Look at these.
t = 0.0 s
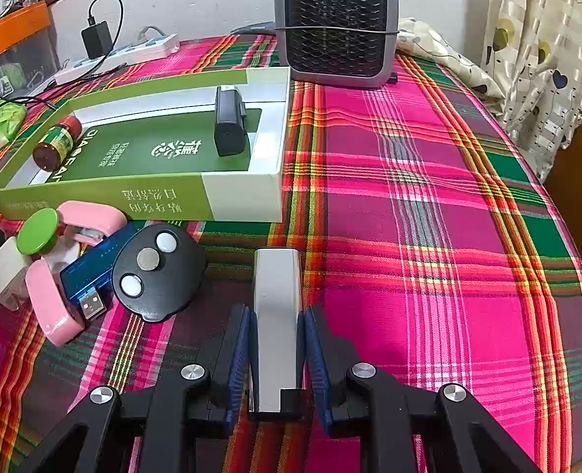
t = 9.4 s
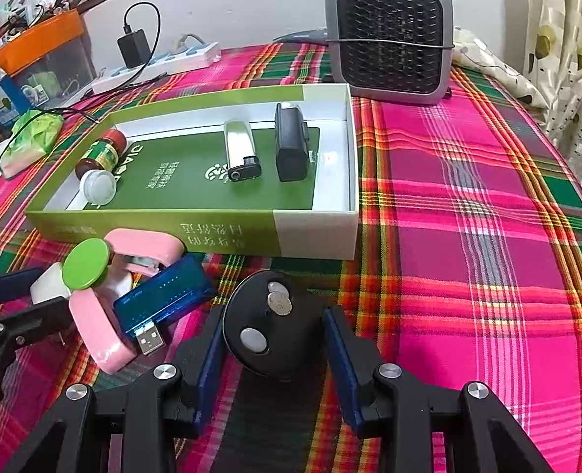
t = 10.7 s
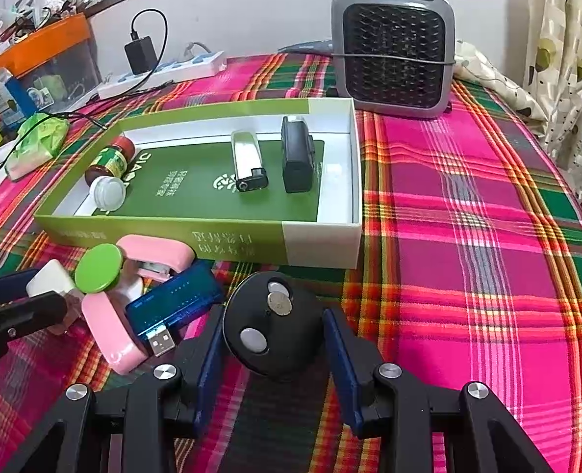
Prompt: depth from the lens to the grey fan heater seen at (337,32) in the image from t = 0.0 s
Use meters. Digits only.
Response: 0.227

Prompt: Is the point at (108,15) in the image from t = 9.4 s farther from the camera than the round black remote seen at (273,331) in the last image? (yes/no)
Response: yes

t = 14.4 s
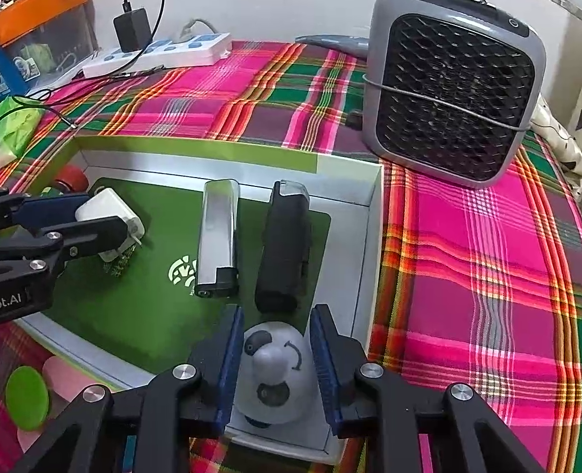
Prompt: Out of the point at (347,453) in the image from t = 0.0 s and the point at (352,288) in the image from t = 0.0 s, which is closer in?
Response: point at (347,453) in the image from t = 0.0 s

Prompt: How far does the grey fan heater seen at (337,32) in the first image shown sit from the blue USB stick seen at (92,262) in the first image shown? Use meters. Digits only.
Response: 0.266

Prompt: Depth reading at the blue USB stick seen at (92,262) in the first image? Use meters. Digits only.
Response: 0.132

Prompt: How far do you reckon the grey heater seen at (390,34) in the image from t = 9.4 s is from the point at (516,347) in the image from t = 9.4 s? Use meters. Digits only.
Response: 0.248

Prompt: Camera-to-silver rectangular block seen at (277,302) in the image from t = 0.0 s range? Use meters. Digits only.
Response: 0.123

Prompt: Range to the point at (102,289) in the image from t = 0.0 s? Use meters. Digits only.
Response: 0.135

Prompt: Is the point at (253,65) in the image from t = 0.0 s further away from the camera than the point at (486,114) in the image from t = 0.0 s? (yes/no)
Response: yes

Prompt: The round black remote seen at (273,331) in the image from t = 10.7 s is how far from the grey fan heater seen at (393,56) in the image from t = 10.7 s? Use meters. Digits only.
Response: 0.248

